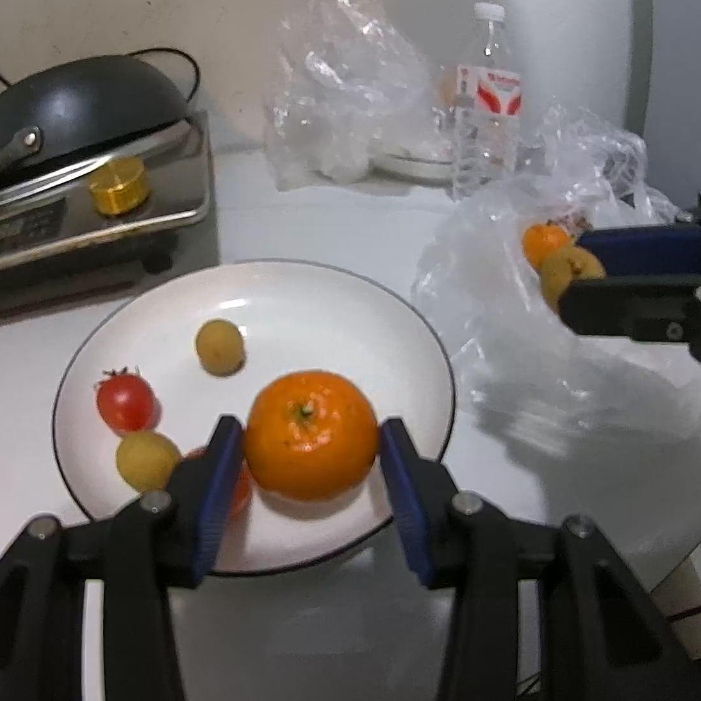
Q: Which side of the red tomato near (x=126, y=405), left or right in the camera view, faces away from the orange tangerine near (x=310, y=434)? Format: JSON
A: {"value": "left"}
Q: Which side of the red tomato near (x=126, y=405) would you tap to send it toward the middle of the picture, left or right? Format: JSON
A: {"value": "left"}
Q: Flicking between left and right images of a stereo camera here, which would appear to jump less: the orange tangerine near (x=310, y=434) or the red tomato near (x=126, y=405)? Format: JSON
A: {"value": "the red tomato"}
